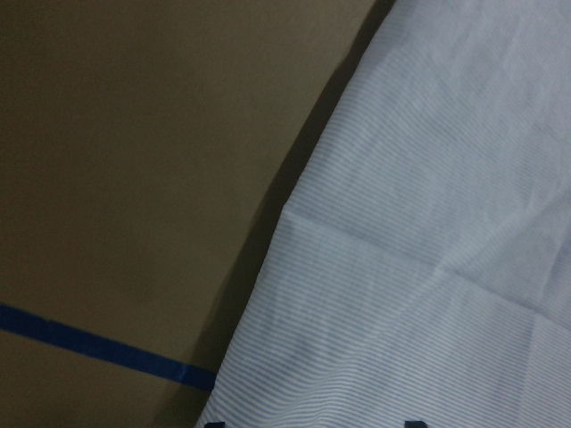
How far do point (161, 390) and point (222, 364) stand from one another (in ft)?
0.100

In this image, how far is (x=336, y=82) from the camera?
0.206 metres

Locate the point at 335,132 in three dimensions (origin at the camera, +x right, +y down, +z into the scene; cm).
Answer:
(2.4, -4.1, 20.1)

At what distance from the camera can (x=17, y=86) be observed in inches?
5.92

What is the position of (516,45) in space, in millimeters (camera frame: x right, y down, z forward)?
(134, -99, 240)

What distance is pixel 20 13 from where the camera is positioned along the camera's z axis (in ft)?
0.481

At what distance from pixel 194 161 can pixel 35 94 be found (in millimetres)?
64

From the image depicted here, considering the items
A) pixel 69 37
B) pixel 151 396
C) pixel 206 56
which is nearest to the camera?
pixel 69 37

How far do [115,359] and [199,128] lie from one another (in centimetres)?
11.0

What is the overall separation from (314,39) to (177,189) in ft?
0.314

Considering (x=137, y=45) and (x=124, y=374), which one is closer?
(x=137, y=45)

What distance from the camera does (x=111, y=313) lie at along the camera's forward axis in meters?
0.182

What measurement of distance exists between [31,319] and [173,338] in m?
0.060

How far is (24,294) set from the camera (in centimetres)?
16.5

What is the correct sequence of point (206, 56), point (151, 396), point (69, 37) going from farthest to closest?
point (151, 396) > point (206, 56) > point (69, 37)

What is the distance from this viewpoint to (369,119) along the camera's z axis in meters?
0.205

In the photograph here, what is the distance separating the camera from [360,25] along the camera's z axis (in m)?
0.206

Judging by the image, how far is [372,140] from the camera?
0.207 m

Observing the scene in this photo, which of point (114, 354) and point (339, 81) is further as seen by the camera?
point (339, 81)

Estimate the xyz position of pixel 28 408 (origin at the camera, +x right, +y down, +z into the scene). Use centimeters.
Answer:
(-10.9, 8.2, 17.4)

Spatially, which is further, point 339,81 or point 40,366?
point 339,81

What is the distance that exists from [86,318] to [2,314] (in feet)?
0.100

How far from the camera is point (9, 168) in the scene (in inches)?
6.09
